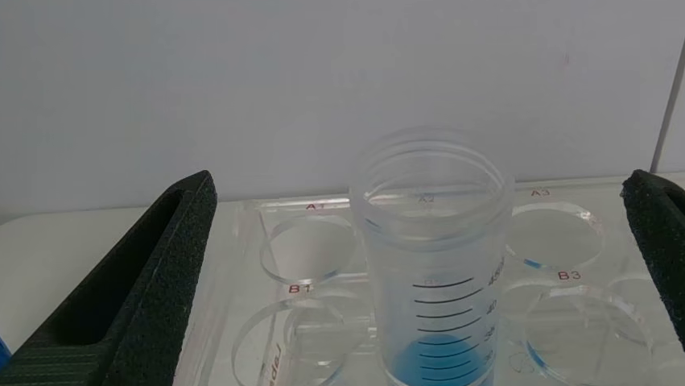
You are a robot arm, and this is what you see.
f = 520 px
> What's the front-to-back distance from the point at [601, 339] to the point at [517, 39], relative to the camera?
Approx. 3.6 cm
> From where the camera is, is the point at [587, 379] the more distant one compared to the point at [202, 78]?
No
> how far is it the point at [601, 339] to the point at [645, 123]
Approx. 12.2 cm
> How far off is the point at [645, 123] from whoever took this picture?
Approx. 25.7 cm
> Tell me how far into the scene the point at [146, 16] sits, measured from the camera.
Approx. 24.6 cm
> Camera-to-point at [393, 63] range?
Approx. 25.0 cm
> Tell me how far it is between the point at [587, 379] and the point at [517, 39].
Approx. 15.0 cm
